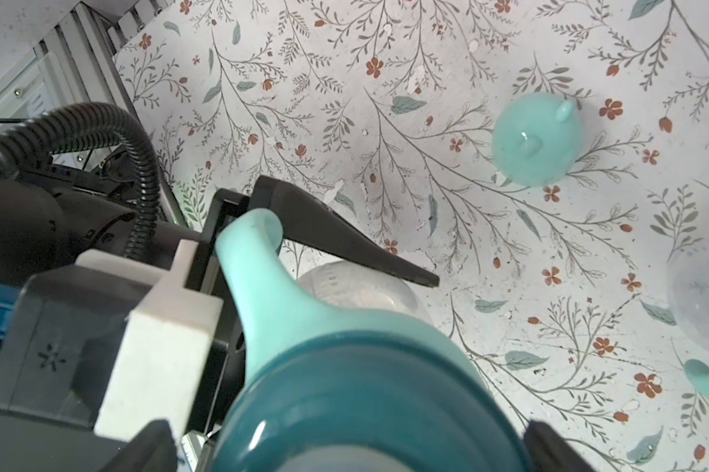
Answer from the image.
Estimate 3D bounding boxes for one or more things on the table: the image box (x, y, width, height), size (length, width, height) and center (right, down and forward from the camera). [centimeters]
1. teal teapot lid: [492, 93, 91, 94], [6.1, 5.7, 5.4], [14.1, -7.0, 33.6] cm

